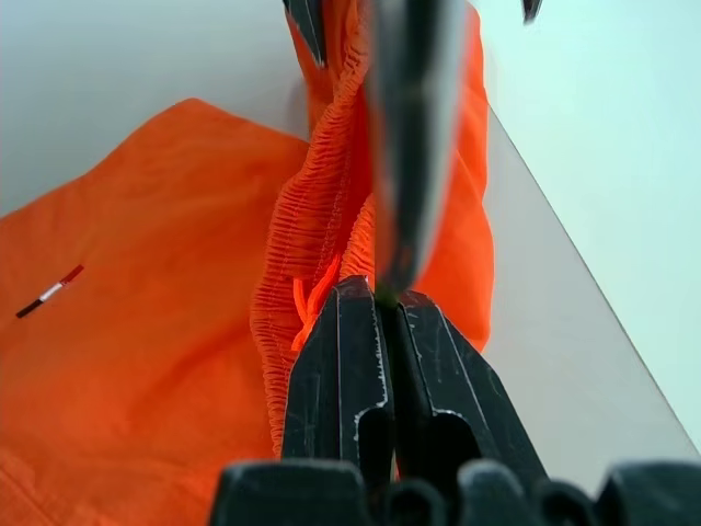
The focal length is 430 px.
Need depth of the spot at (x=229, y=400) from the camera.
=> around 16.6 cm
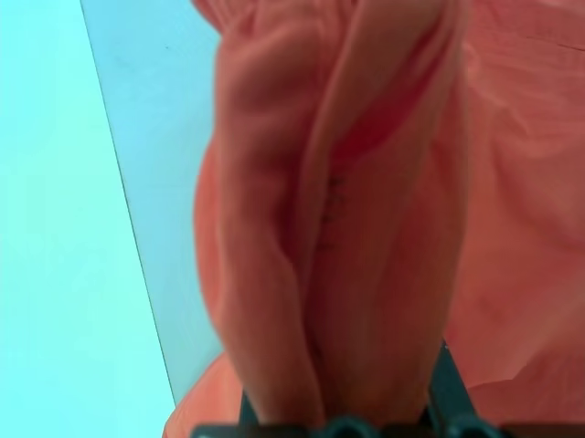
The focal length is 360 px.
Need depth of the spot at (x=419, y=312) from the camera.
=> around 8.2 cm
